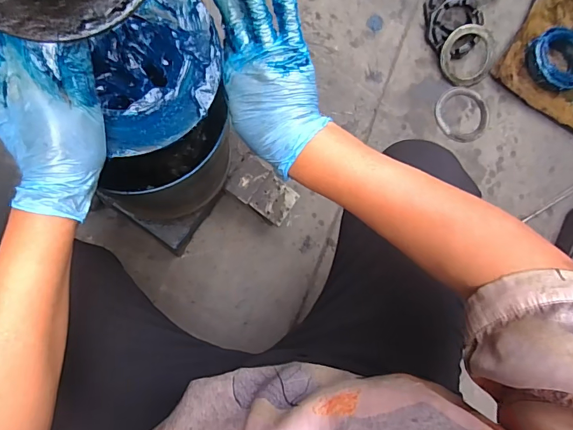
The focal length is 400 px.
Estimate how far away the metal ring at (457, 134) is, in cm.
88.6
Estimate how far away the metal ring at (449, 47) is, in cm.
88.2
